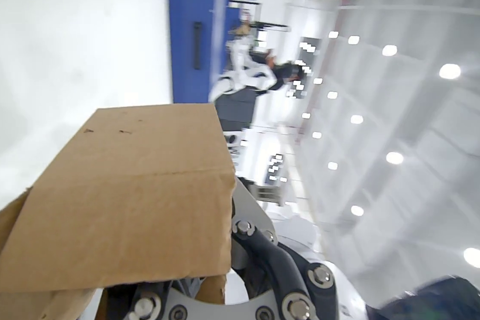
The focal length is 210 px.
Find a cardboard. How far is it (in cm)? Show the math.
Position in the image: (133, 201)
Edge pixels: (25, 203), (233, 189)
Span in the image = √((233 − 25)² + (203 − 189)²) = 208 px
Real span ≈ 6.7 cm
Depth = focal length × real span / span in the image = 210 × 6.7 / 208 = 6.8 cm
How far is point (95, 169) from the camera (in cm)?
7.5
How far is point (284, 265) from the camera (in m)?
0.076
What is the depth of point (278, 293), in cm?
6.5
